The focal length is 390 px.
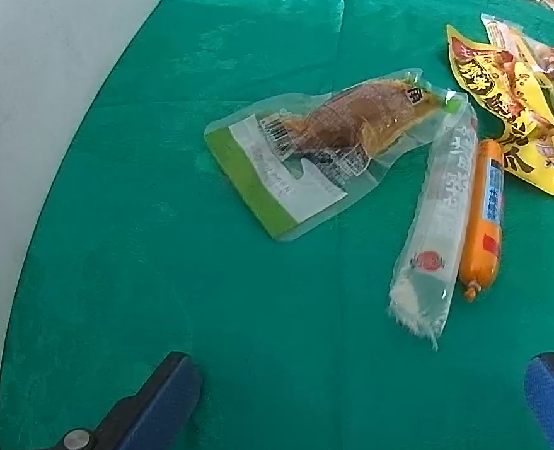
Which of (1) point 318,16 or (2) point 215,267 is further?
(1) point 318,16

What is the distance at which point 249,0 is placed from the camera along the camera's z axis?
0.992ft

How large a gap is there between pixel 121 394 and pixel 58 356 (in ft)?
0.099

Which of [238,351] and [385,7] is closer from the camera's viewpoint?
[238,351]

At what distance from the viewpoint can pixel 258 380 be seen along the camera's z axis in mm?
118

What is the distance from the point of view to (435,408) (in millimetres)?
110

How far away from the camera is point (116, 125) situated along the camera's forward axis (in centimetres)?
19.4

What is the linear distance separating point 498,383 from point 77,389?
0.149 m

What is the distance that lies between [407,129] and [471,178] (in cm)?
3.8

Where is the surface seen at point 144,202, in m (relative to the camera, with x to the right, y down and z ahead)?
(-0.058, -0.010, 0.162)

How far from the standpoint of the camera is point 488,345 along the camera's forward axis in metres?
0.122

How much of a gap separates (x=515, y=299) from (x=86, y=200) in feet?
0.625

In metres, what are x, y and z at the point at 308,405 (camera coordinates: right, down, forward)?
(0.008, 0.056, 0.113)

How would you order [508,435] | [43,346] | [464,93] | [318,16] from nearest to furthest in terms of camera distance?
[508,435], [43,346], [464,93], [318,16]

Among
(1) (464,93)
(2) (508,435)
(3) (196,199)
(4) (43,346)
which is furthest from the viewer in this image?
(1) (464,93)

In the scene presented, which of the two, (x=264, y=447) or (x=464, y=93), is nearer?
(x=264, y=447)

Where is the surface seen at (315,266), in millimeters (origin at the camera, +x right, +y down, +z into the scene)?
(14, 16, 143)

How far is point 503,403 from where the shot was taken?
0.355ft

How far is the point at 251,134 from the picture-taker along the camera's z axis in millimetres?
175

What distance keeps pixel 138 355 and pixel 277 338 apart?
0.160ft

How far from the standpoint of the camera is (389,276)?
14.0 cm

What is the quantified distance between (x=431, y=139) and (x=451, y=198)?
0.044m

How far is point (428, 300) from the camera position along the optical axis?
0.397ft
